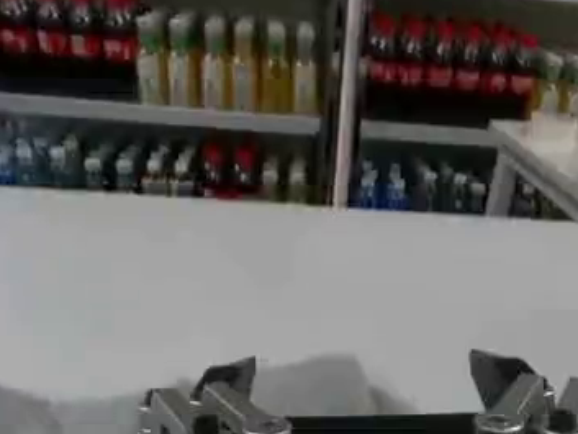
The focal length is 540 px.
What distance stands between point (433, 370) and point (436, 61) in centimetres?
109.8

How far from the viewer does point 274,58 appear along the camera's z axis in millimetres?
1315

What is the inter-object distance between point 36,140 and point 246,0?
0.674 metres

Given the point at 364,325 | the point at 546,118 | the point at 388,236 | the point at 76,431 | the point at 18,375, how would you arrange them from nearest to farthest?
1. the point at 76,431
2. the point at 18,375
3. the point at 364,325
4. the point at 388,236
5. the point at 546,118

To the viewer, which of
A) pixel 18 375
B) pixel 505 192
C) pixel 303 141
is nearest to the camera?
pixel 18 375

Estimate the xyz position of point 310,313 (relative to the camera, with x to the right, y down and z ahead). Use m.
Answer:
(0.018, 0.077, 0.426)

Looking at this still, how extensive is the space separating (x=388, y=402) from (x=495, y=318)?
0.150 metres

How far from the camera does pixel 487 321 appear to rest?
0.427 meters

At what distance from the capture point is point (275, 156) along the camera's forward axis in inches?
60.27

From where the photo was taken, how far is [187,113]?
1331mm

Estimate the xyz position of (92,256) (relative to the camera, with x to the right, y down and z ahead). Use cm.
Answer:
(-17.0, 3.5, 49.6)

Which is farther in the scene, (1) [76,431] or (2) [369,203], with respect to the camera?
(2) [369,203]

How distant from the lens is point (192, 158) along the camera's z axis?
149.2 cm

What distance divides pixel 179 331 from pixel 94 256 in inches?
5.57

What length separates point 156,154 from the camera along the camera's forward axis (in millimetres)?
1486

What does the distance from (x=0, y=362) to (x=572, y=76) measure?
4.556ft

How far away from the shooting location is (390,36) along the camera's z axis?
130.1cm

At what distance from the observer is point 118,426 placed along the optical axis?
31.2cm

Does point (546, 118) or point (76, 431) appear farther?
point (546, 118)

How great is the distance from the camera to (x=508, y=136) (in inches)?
42.27

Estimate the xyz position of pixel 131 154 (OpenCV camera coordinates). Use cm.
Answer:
(-40.7, -16.0, 149.3)

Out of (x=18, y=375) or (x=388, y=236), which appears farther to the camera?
(x=388, y=236)

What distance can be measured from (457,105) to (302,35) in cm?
42.5
